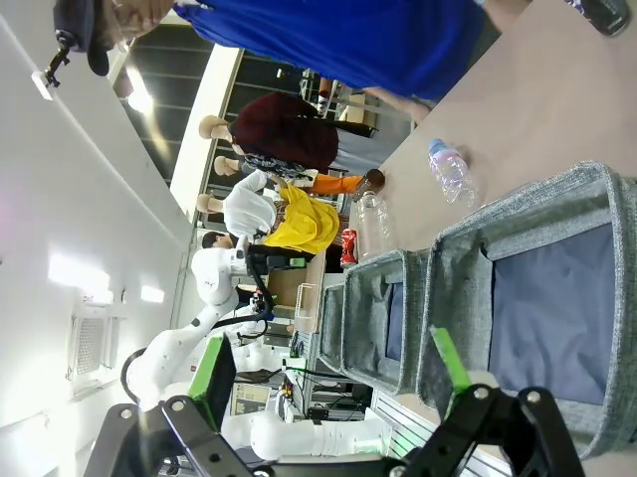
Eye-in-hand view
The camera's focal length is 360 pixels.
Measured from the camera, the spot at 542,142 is 0.4 m away.
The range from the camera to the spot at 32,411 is 1.7 m.
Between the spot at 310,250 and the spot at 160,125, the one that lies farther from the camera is the spot at 160,125.
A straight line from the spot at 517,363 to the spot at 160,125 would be 6.2 m long.
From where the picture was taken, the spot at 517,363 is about 0.4 m away.
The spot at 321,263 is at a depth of 2.6 m.
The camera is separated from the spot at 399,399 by 0.6 m.
